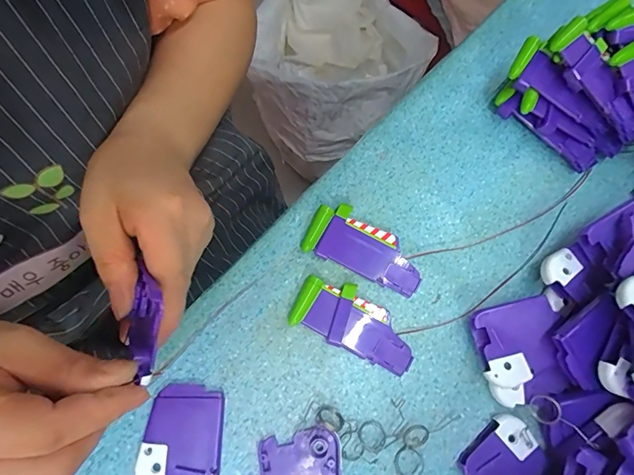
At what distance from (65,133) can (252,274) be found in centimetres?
14.8

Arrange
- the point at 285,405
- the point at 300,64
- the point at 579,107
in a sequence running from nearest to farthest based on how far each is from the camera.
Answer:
the point at 285,405 → the point at 579,107 → the point at 300,64

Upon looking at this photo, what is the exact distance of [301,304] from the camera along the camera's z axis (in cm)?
29.2

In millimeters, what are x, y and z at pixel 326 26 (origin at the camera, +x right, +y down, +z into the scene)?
(18, -418, 811)

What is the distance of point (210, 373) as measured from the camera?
0.285m

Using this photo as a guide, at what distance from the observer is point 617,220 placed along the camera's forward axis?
11.05 inches

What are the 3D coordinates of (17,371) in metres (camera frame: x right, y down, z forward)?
(-0.133, 0.059, 0.182)

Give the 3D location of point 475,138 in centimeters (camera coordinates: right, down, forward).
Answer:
(13.2, -8.3, 34.1)

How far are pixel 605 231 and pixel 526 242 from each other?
51 mm

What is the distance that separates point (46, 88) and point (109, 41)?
0.046m

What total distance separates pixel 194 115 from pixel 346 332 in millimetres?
188

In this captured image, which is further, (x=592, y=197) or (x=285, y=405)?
(x=592, y=197)

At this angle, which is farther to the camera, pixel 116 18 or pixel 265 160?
pixel 265 160

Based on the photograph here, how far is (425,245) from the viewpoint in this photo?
31.5cm

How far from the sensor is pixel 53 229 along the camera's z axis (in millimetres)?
285

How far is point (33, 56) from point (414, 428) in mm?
318

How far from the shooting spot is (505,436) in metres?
0.269

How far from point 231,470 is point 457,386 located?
0.164 meters

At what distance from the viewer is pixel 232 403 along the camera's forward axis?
0.280 meters

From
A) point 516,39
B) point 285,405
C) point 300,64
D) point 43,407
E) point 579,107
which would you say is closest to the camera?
point 43,407

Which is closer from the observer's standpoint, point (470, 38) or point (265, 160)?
point (470, 38)

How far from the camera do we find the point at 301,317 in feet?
0.955

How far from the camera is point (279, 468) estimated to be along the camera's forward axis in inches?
10.50
